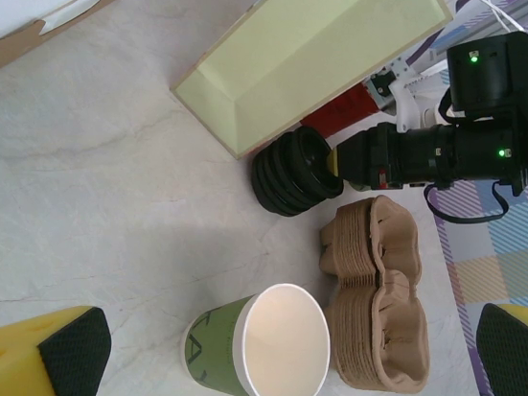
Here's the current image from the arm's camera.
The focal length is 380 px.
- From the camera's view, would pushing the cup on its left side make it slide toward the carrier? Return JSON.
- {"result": "yes"}
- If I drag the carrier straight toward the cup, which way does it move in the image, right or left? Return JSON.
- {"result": "left"}
